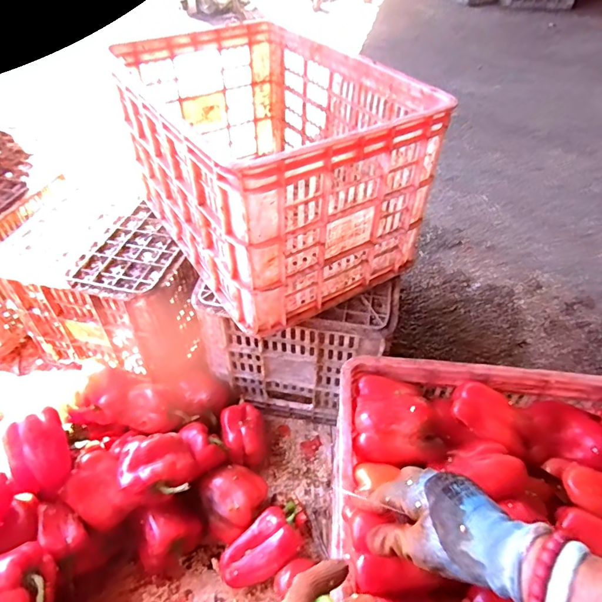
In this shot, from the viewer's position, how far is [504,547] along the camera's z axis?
1.132ft

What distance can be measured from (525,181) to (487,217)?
13.84 inches

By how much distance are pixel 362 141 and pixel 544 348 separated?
0.79m

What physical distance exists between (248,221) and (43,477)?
486mm

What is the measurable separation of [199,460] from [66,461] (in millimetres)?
196

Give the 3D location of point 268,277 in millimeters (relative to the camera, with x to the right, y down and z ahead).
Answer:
(-43, -32, 598)

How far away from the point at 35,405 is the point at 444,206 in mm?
1310

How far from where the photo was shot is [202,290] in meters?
0.75

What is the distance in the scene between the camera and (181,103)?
0.89 m

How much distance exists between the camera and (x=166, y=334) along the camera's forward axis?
2.686 feet

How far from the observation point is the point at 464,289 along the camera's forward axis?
1.20 meters

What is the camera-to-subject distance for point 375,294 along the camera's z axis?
2.470 feet

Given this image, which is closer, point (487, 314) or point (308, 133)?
point (308, 133)

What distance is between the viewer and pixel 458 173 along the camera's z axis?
170.7cm

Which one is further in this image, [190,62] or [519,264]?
[519,264]

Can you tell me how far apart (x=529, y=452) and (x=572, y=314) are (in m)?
0.69

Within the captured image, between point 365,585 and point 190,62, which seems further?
point 190,62

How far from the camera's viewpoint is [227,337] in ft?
2.54

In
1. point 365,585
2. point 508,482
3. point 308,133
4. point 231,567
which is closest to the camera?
point 365,585

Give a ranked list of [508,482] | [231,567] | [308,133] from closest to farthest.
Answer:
[508,482], [231,567], [308,133]

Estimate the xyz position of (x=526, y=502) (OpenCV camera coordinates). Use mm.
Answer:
(271, 242, 529)

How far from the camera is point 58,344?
92.2 centimetres

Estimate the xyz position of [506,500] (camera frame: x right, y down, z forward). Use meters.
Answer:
(0.235, 0.228, 0.505)
